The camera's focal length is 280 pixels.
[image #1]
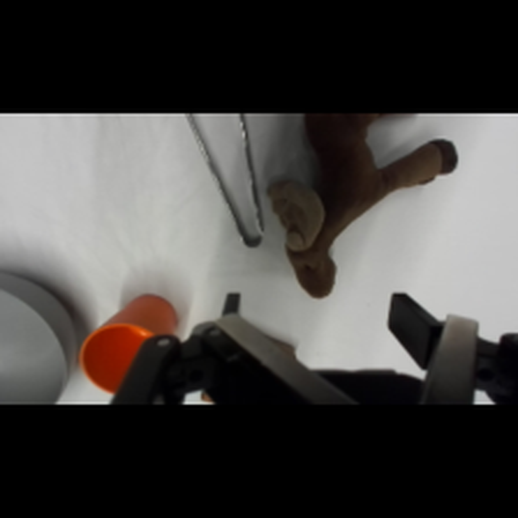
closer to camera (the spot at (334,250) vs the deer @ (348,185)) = deer @ (348,185)
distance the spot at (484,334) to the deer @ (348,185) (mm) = 296
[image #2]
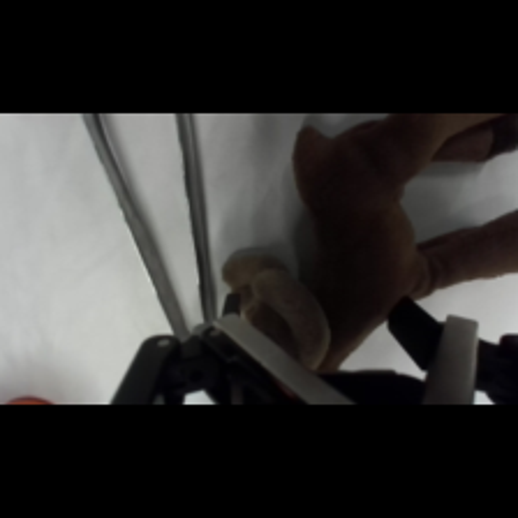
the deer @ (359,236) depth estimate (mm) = 139
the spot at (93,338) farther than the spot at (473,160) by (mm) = 30
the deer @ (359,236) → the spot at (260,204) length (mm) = 62
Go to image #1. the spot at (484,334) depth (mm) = 366
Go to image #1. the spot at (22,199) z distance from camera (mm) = 281
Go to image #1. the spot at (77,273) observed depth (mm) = 308
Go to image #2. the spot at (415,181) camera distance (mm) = 168
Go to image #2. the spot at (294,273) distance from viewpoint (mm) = 178
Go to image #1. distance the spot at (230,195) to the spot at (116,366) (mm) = 213
